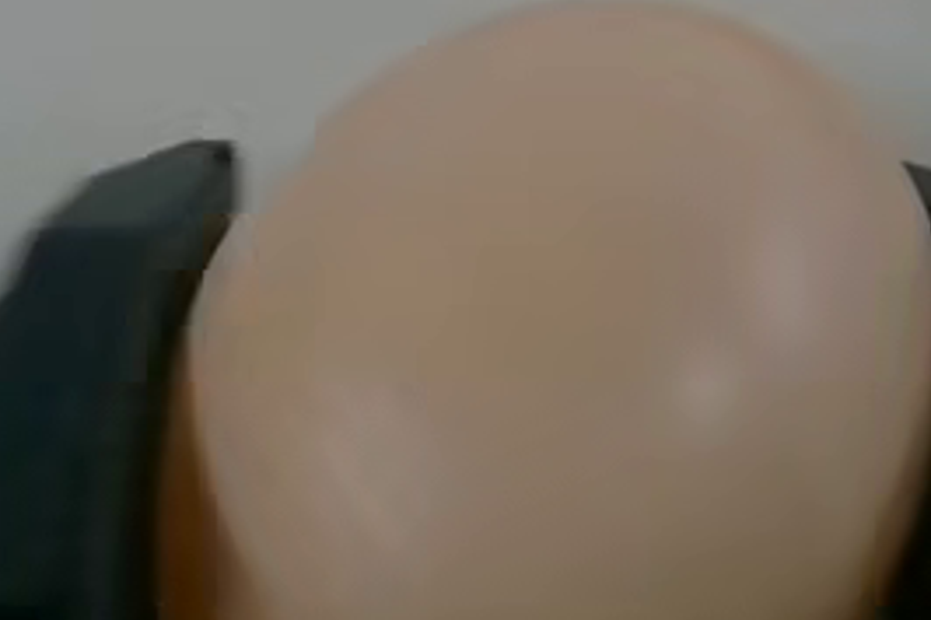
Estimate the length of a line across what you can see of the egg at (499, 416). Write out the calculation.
Real span ≈ 4.0 cm
Edge pixels: (193, 315), (897, 549)
Span in the image = √((897 - 193)² + (549 - 315)²) = 742 px
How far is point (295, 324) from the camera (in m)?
0.073
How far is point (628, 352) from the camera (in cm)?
6.8
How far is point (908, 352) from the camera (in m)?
0.074
